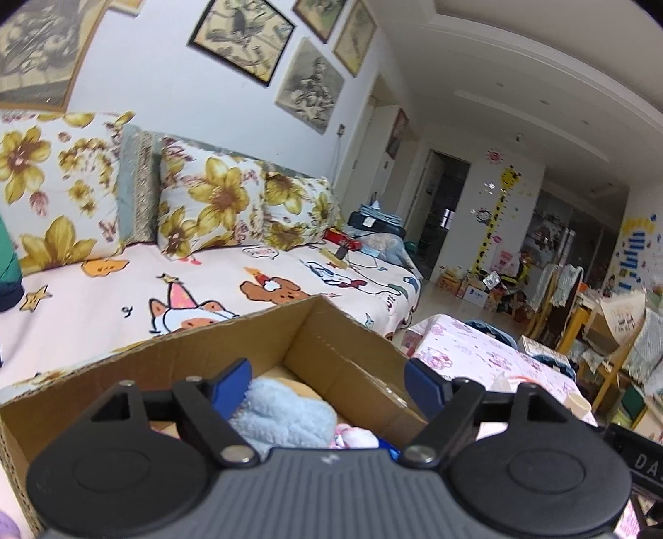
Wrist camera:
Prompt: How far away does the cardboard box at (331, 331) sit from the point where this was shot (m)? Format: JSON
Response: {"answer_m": 0.279}

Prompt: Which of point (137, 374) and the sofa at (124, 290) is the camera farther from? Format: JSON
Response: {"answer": "sofa at (124, 290)"}

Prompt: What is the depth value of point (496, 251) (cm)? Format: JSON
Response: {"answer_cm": 357.0}

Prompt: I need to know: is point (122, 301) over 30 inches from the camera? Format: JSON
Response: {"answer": false}

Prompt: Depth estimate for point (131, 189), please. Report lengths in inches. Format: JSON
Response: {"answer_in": 26.8}

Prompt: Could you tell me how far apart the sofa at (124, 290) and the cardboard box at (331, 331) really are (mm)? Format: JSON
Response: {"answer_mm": 465}

